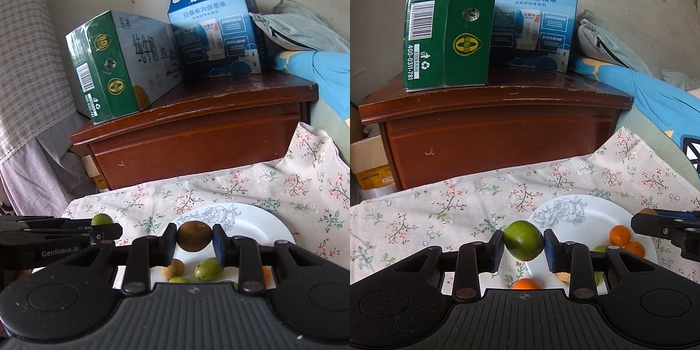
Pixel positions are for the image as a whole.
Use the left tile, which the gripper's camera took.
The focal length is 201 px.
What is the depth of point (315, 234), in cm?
24.5
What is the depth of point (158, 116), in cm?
33.0
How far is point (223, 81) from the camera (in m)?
0.415
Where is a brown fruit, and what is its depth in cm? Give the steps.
Location: (194, 236)
Edge pixels: (195, 220), (195, 252)
Size in the image = 252 - 220 = 32 px
Real size ≈ 2.2 cm
Distance = focal length × real size / size in the image = 201 × 2.2 / 32 = 13.8 cm
